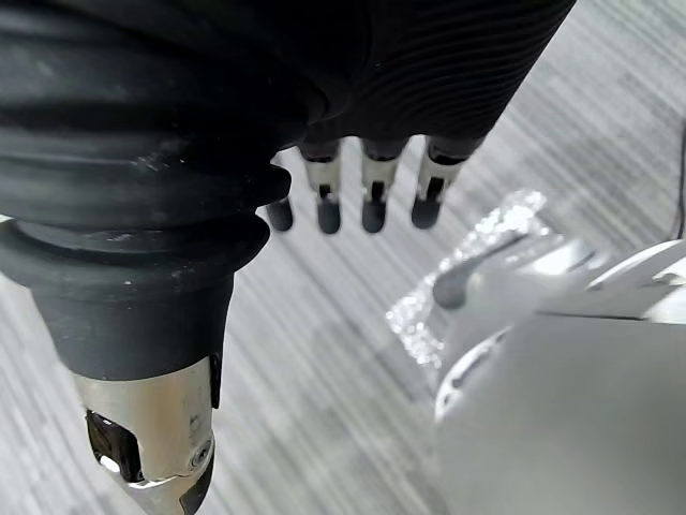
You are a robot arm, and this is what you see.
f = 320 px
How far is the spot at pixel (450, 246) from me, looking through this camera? The picture puts the spot at pixel (450, 246) at a depth of 0.578 m.
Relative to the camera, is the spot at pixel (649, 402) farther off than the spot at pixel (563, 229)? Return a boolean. false
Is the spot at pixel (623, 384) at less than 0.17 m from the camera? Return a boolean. true
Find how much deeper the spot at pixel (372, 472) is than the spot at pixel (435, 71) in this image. The distance from the camera to the spot at pixel (372, 472) minus the distance to the spot at pixel (435, 71) comes out to 0.535 m.
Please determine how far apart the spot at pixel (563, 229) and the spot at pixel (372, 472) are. Measured in 3D, the distance from the spot at pixel (563, 229) to the spot at pixel (372, 472) is 0.546 m.
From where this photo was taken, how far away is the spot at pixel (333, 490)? The camera sees the spot at pixel (333, 490) at a depth of 0.622 m.
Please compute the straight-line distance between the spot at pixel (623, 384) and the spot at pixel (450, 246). The estimated distance from the spot at pixel (450, 246) to the spot at pixel (623, 384) is 0.476 m.
